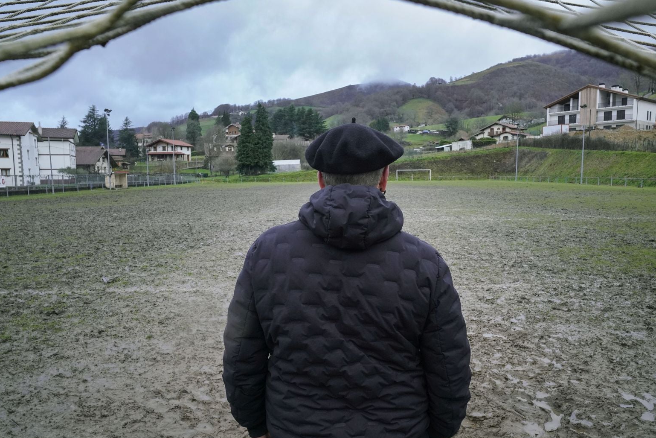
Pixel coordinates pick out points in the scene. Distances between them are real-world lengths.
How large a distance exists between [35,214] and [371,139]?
18797 mm

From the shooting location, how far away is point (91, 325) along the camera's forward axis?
5387mm

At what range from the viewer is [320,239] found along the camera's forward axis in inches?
67.1

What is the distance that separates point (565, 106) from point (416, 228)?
211ft

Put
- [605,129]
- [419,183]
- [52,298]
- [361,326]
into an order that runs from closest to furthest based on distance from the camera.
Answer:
1. [361,326]
2. [52,298]
3. [419,183]
4. [605,129]

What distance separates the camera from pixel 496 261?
828 centimetres

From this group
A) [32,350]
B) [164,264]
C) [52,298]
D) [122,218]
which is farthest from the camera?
[122,218]

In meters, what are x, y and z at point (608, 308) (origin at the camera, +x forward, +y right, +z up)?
(5.63, 3.25, -1.04)

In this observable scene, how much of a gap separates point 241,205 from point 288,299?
18.9m

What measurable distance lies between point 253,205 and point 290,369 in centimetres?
1916

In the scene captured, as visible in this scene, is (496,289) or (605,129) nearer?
(496,289)

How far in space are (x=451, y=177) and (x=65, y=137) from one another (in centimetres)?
4516

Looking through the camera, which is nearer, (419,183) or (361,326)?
(361,326)

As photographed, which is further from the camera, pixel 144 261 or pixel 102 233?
pixel 102 233

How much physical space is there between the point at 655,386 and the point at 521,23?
3931mm

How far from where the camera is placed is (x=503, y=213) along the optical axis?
15896 mm

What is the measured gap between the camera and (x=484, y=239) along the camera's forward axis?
413 inches

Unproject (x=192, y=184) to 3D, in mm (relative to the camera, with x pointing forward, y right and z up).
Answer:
(53554, -14270, 3585)

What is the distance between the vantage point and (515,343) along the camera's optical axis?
15.2 feet

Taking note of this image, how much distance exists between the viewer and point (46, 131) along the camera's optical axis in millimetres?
61638

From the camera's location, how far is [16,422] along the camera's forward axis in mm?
3417

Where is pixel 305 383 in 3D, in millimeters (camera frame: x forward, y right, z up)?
(1705, -77, -562)

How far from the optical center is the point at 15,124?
46991 mm
